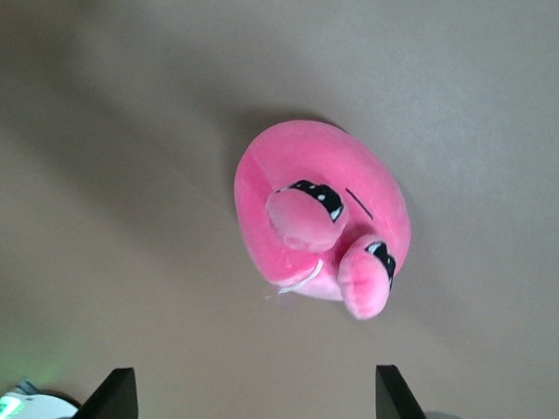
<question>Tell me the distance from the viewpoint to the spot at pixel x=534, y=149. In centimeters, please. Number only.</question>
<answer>40.7</answer>
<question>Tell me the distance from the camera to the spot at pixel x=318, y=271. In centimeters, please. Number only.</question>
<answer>32.7</answer>
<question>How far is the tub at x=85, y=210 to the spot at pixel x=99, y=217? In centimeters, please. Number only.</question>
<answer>no tub visible</answer>
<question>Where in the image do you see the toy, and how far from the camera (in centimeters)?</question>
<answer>x=317, y=218, 26.9 centimeters</answer>
